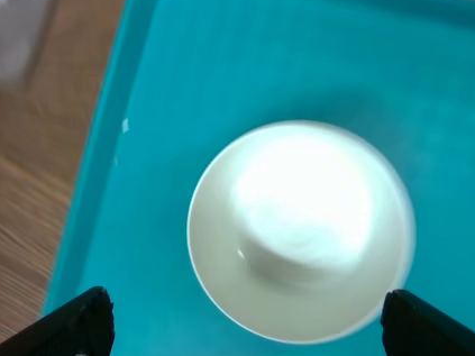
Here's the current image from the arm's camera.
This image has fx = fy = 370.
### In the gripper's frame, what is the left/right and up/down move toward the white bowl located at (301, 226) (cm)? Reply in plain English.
It's 3.5 cm right and 6.0 cm down.

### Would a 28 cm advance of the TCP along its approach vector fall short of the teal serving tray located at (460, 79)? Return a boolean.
false

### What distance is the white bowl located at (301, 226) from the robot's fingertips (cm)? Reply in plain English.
That's about 15.1 cm.

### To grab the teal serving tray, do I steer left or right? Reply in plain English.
Right, that's it.

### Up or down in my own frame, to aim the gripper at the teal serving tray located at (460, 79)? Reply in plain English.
You'd move up.

